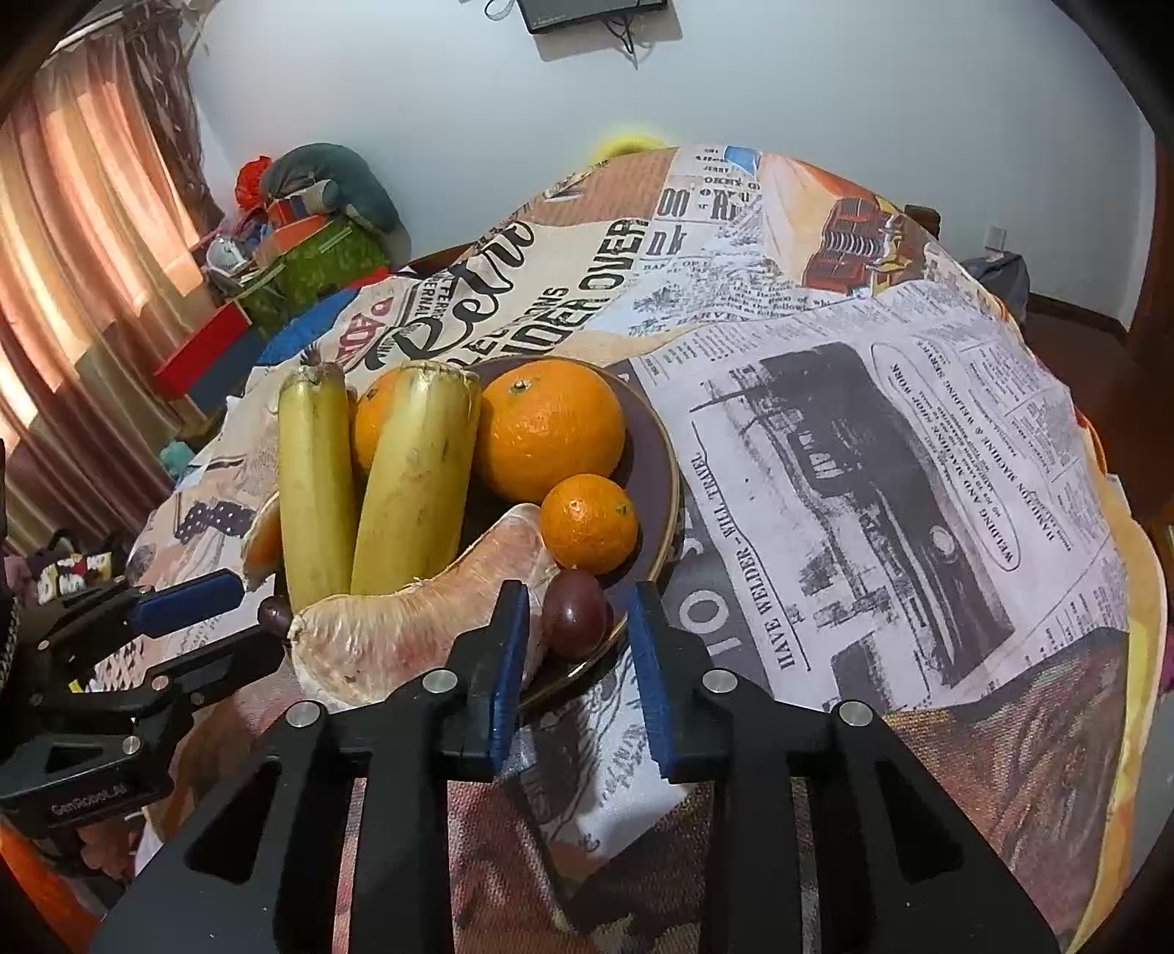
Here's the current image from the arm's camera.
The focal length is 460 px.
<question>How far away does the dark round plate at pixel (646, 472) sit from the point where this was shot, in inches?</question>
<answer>roughly 6.8 in</answer>
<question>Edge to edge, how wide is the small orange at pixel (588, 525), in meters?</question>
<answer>roughly 0.031 m</answer>
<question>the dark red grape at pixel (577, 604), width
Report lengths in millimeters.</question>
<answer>roughly 20 mm</answer>
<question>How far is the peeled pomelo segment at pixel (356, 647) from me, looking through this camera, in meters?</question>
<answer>roughly 0.106 m</answer>
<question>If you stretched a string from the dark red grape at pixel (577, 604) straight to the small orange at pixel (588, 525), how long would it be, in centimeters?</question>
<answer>roughly 2.7 cm</answer>
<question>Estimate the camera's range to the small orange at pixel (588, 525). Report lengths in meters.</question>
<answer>roughly 0.144 m</answer>
